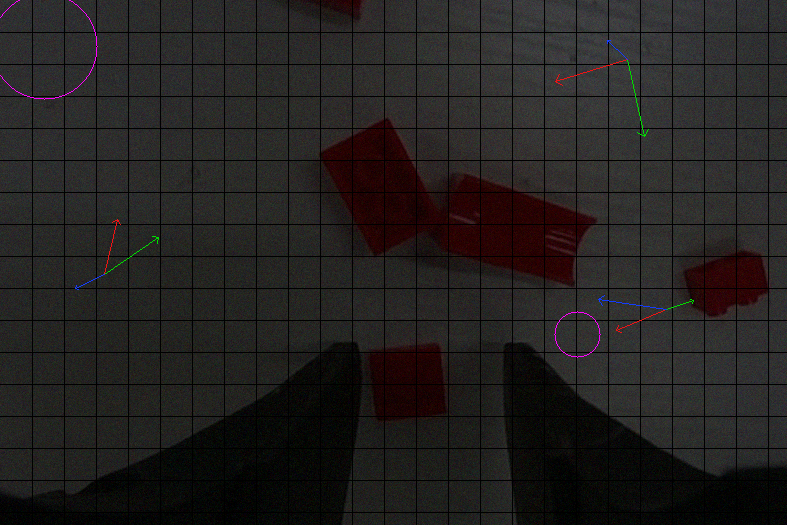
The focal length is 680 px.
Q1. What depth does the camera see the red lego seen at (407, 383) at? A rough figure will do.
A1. 15 cm

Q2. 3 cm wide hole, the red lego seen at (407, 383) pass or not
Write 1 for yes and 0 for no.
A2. 1

